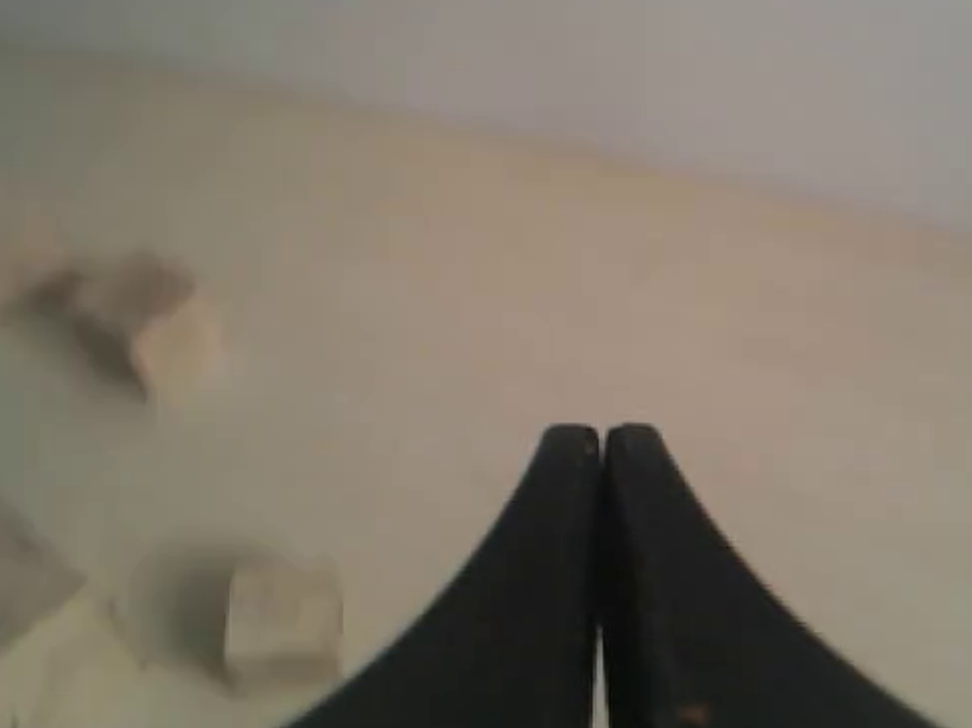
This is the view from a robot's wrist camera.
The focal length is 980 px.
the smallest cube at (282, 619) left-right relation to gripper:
Left.
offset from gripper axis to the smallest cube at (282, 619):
Left by 0.128 m, down by 0.227 m.
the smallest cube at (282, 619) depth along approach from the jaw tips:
0.231 m.
